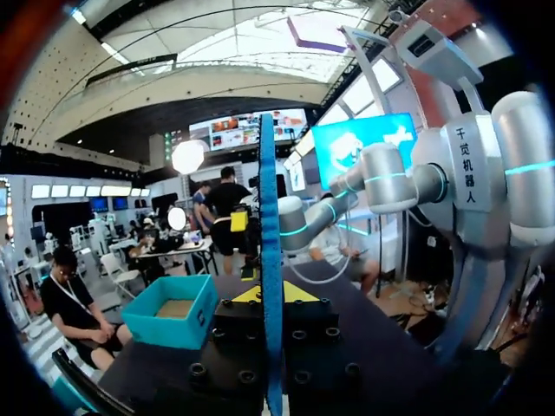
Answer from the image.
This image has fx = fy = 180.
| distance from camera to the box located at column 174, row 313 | 65.0 centimeters |
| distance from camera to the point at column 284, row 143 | 694.4 centimeters |
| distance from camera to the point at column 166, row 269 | 343.5 centimeters |
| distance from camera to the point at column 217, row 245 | 38.7 centimeters |
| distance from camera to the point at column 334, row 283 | 81.0 centimeters |
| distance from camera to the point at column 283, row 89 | 499.9 centimeters |
